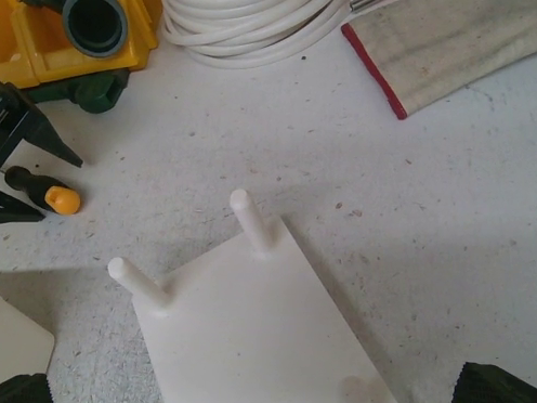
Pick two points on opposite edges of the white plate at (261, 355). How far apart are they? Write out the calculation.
Real size ≈ 12.8 cm
Opposite edges: (164, 400), (343, 300)
Apparent size = sqrt((343 - 164)^2 + (400 - 300)^2) = 205 px
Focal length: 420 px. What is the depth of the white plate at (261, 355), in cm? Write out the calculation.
Distance from the camera = focal length * real size / apparent size = 420 * 12.8 / 205 = 26.2 cm
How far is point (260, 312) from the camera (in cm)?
26.6
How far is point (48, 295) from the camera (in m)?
0.34
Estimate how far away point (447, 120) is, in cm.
31.3
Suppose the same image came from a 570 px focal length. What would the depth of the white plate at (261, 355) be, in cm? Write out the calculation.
Distance from the camera = focal length * real size / apparent size = 570 * 12.8 / 205 = 35.6 cm
